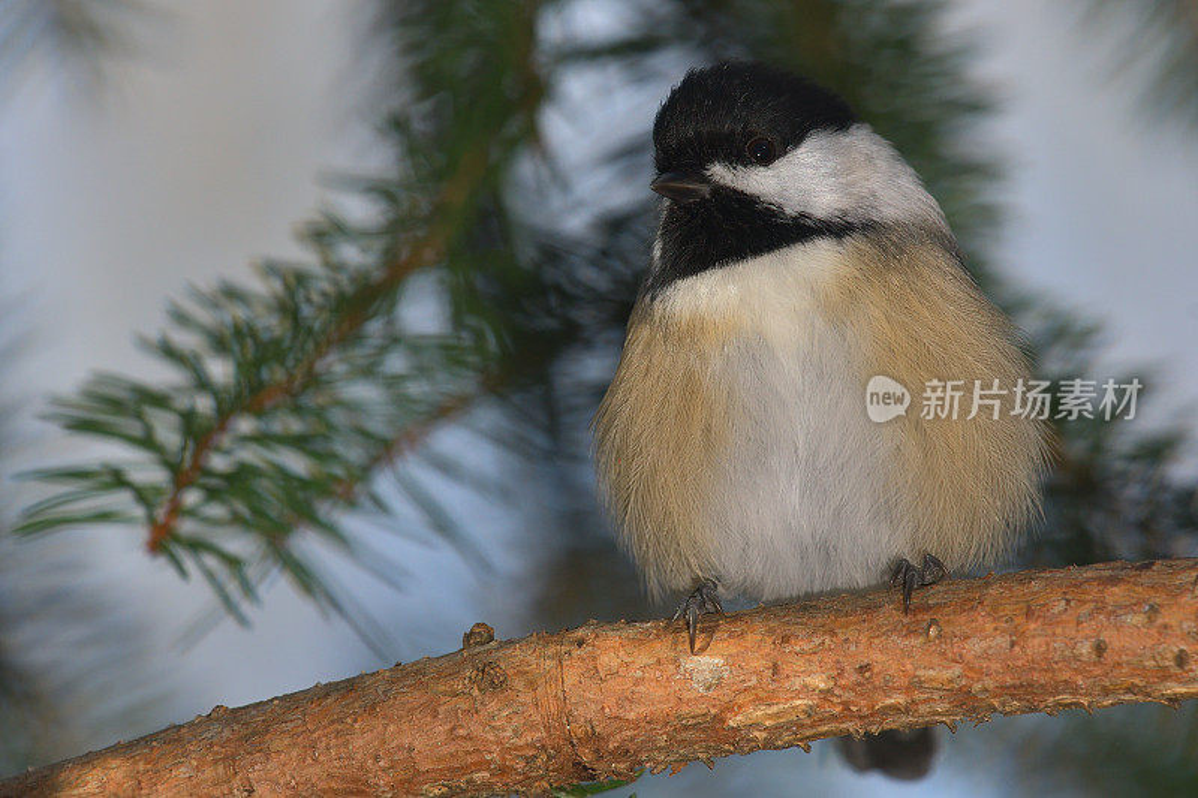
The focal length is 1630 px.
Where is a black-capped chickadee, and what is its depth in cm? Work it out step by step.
Position in the image: (804, 369)
Endpoints: (745, 63), (888, 770)
Size in the image = √((888 - 745)² + (770 - 63)²) = 721 px
Real size ≈ 10.0 cm
Depth = focal length × real size / size in the image = 1630 × 10.0 / 721 = 22.6 cm
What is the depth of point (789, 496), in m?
0.224
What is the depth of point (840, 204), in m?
0.231
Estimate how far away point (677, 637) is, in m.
0.190
